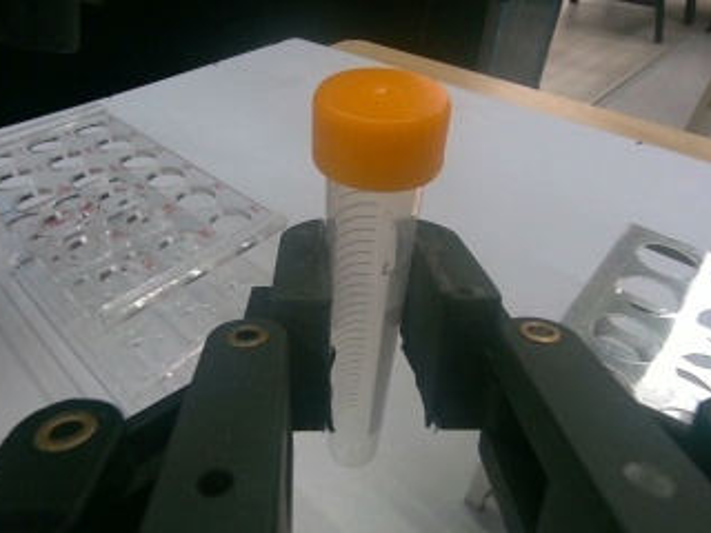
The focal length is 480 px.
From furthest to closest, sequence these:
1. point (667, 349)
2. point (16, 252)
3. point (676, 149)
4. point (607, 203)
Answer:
point (676, 149) > point (607, 203) > point (16, 252) > point (667, 349)

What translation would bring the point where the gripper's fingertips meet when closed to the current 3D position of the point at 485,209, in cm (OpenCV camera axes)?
(8.2, -4.6, 21.0)

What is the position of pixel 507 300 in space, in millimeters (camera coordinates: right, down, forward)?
(80, 18, 260)

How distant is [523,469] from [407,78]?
0.200ft

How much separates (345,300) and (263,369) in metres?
0.027

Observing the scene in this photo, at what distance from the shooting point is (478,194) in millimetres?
336

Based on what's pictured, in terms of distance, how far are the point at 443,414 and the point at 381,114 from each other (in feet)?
0.170

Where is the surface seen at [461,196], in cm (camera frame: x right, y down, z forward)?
(7.2, -4.8, 33.4)

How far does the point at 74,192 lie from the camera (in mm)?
205

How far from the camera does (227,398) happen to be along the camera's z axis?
0.060 meters

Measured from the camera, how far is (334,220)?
0.262 ft

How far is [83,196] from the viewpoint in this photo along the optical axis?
20.3 cm

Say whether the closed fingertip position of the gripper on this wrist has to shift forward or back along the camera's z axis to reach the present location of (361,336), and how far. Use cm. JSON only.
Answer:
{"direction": "back", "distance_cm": 1.9}

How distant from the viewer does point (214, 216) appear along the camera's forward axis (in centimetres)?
19.2

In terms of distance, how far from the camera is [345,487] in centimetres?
18.2

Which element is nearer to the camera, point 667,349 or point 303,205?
point 667,349

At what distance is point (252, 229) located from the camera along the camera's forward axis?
0.182m

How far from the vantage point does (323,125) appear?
68 millimetres

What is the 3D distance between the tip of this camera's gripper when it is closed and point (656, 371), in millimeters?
87

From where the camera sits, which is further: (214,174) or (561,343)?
(214,174)

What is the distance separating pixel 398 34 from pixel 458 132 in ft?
3.565

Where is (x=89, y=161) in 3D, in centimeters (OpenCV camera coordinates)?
(-12.8, -5.1, 22.4)

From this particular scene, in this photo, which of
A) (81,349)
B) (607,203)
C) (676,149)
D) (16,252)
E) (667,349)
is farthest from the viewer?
(676,149)

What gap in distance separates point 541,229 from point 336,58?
1.089 feet

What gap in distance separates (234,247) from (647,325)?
13.7cm

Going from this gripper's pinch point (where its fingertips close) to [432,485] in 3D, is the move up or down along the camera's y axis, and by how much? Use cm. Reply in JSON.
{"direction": "down", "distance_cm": 7.5}

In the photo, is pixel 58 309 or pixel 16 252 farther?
pixel 16 252
